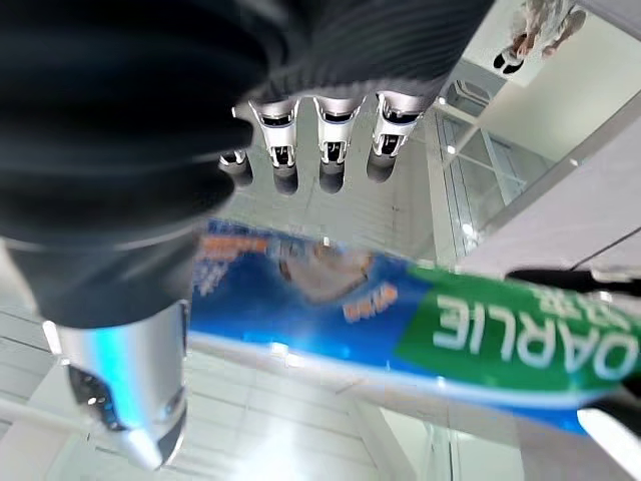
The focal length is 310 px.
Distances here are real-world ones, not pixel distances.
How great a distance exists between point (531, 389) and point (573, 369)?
16 millimetres

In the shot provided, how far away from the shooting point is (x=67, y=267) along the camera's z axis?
0.171 feet

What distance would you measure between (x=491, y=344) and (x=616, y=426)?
48 mm

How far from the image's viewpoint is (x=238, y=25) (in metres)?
0.056

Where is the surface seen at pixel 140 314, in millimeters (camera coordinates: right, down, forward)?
(-32, 11, 61)

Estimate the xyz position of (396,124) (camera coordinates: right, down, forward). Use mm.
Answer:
(42, -60, 144)

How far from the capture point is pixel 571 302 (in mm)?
127

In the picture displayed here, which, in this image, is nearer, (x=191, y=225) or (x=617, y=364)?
(x=191, y=225)

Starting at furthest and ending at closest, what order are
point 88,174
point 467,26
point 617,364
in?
point 617,364
point 467,26
point 88,174

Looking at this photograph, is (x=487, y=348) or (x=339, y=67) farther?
(x=487, y=348)

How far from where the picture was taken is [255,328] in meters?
0.120

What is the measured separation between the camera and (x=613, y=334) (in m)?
0.115

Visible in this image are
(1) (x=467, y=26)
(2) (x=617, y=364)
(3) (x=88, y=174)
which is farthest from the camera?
(2) (x=617, y=364)

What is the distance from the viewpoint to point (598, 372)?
4.41 inches

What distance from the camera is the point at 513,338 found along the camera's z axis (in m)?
0.117

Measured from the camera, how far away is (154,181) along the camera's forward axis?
5.2cm

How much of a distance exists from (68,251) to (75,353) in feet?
0.086

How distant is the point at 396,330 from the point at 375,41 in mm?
93

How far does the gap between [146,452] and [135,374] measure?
0.110ft

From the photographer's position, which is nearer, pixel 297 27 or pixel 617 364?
pixel 297 27

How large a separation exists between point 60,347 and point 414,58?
10.8cm

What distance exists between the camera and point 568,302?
0.416 feet

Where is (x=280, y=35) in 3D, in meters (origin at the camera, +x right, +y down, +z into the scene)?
(-0.005, -0.046, 0.066)
